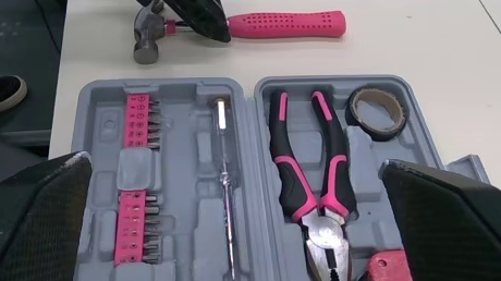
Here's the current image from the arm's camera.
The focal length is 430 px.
Q1. Suppose a robot drags the tape roll a little to the left. Relative to the image, is that away from the centre or toward the centre?
A1. toward the centre

Q2. If the robot was trying to centre the tape roll, did its aim overshoot to the right?
A2. no

